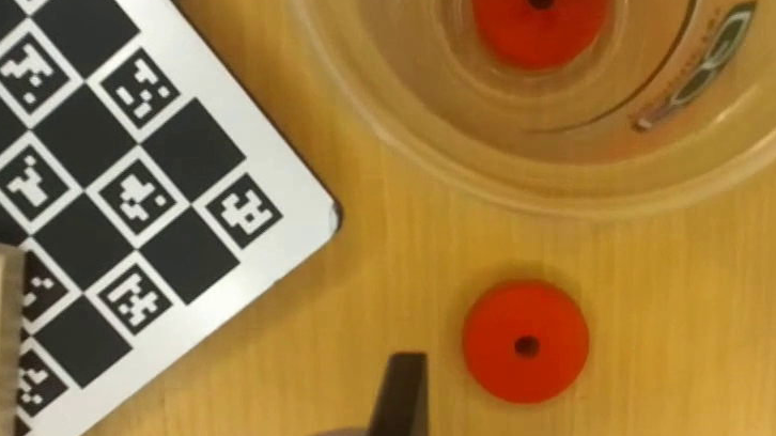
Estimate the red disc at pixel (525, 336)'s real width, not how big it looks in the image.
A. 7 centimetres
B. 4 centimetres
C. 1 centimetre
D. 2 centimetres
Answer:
B
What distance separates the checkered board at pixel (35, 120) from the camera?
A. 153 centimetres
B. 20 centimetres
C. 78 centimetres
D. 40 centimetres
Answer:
B
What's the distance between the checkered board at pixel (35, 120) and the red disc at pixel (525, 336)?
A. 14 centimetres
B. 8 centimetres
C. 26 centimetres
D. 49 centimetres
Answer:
A
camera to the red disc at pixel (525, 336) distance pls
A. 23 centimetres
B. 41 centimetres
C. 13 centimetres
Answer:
A
